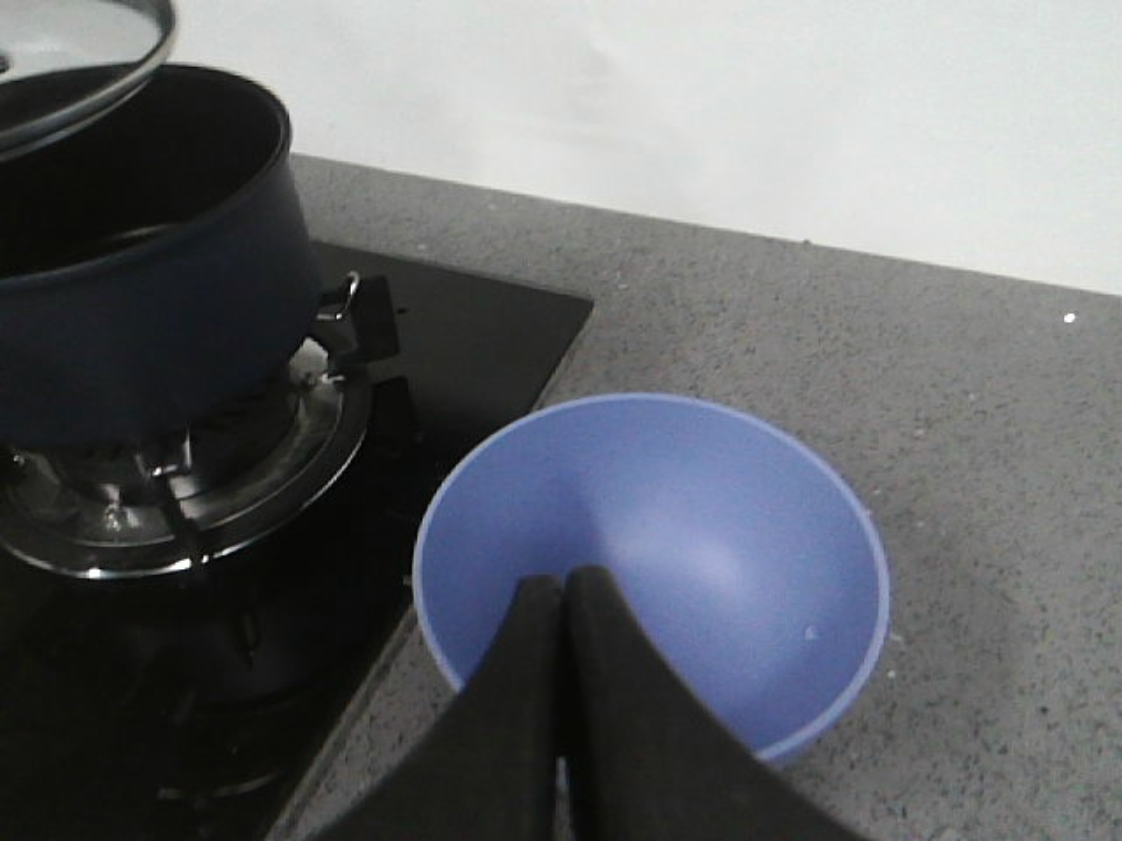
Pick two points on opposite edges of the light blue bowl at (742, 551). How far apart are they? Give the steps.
Actual span ≈ 14.8 cm
Edge pixels: (430, 509), (887, 617)
Apparent span = √((887 - 430)² + (617 - 509)²) = 470 px
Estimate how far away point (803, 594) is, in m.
0.300
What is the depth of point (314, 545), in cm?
36.6
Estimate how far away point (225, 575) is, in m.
0.355
